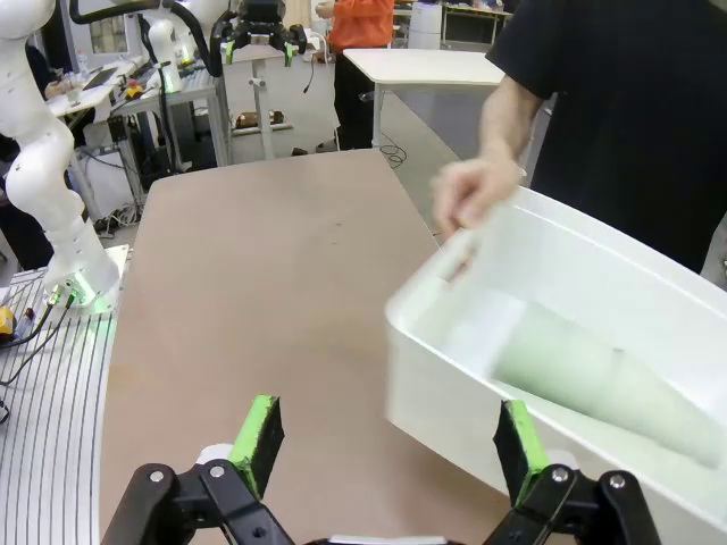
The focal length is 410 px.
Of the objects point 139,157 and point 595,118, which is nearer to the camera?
point 595,118

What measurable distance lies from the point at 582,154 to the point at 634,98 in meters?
0.133

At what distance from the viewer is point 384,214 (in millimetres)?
852

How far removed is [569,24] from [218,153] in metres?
2.060

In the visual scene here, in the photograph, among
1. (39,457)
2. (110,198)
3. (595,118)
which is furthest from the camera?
(110,198)

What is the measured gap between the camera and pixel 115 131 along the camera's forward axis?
2.014m

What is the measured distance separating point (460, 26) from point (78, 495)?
672.1cm

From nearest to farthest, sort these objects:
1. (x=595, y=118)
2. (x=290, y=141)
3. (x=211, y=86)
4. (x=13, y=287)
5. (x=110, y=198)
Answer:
(x=595, y=118), (x=13, y=287), (x=211, y=86), (x=110, y=198), (x=290, y=141)

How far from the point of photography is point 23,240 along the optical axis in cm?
168.1

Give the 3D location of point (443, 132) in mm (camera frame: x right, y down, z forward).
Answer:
(695, -1323, 3302)

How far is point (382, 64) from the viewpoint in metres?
1.735

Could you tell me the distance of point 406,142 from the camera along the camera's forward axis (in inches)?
123.13

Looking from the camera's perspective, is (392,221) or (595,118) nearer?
(595,118)

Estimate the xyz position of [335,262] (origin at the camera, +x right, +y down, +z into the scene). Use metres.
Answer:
(-0.049, -0.042, 0.741)

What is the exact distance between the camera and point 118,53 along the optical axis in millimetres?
2271

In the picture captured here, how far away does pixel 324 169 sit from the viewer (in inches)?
38.54

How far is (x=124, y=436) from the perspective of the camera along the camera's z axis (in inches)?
18.89

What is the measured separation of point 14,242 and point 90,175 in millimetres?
666

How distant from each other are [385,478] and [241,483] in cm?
42.3

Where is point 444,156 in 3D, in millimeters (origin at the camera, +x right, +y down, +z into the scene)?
(629, -997, 2988)

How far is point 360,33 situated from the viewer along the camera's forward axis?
6.404 feet

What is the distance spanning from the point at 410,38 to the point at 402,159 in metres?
2.783

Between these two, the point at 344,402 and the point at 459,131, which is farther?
the point at 459,131
